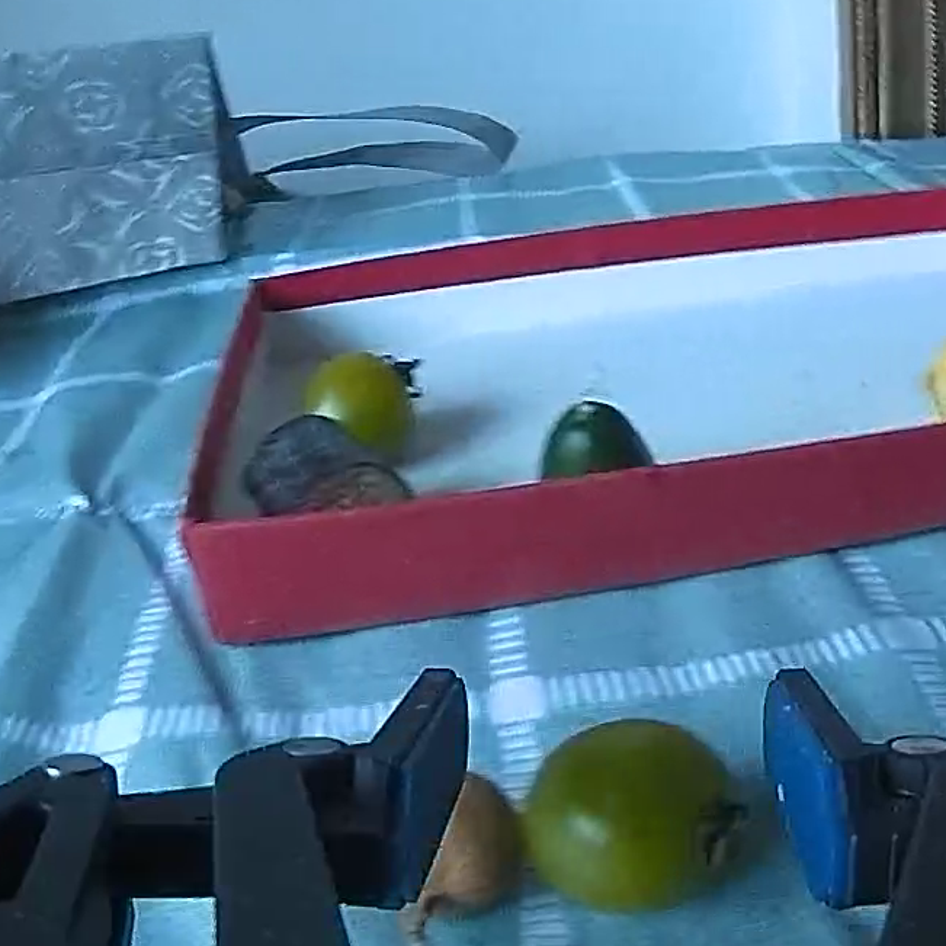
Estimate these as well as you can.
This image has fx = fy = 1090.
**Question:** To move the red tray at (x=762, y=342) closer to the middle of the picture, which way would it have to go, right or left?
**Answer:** Left.

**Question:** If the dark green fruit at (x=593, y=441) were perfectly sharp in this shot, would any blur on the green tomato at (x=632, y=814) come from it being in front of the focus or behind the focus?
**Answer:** In front of the focus.

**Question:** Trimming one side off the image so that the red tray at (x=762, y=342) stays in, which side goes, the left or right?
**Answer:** Left.

